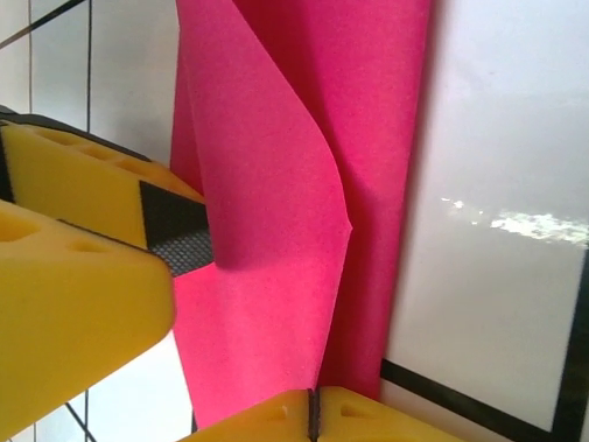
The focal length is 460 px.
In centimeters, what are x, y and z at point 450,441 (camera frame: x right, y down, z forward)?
(2.3, 3.3, 6.6)

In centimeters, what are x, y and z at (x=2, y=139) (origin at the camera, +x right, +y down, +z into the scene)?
(-7.6, -2.1, 12.2)

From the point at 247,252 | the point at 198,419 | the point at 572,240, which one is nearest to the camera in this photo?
the point at 572,240

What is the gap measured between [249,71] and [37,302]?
0.204ft

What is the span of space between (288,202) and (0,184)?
0.082m

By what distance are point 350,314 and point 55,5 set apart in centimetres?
23.1

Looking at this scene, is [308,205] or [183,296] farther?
[183,296]

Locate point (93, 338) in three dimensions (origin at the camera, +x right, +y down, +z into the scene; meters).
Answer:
(-0.034, 0.020, 0.077)

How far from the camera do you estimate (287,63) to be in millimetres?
101

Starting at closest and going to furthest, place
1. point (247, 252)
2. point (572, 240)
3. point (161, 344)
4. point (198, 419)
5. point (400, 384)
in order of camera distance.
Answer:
point (572, 240) < point (400, 384) < point (247, 252) < point (198, 419) < point (161, 344)

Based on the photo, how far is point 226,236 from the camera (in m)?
0.112

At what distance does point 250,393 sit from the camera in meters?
0.111

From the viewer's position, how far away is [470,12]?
0.074 metres

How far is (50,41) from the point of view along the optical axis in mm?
242

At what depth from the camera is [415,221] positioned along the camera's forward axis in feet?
0.268

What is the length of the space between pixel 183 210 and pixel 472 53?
3.11 inches

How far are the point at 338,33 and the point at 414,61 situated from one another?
0.018 m

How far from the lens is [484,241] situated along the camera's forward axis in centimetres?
7.2

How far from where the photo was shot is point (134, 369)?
0.177 meters

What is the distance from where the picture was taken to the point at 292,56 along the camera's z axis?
0.099m

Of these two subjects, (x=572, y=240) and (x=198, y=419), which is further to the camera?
(x=198, y=419)

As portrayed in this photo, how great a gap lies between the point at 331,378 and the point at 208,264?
51 mm

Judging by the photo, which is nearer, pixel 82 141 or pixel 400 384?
pixel 400 384
